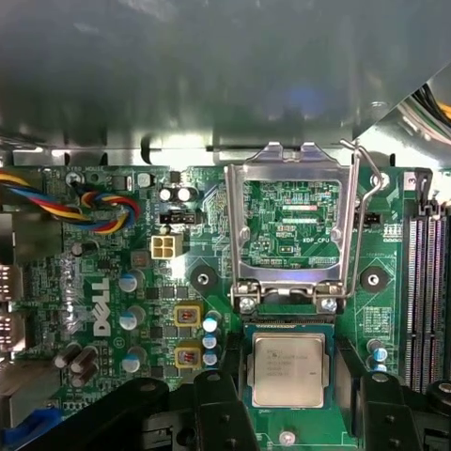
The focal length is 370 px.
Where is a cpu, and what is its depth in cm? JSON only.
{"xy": [287, 369], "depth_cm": 15.4}
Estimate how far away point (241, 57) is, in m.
0.063
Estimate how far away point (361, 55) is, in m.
0.062
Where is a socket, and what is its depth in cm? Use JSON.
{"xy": [287, 318], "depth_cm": 15.9}
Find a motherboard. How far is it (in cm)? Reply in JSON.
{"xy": [98, 281], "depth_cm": 16.5}
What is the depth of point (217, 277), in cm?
16.5
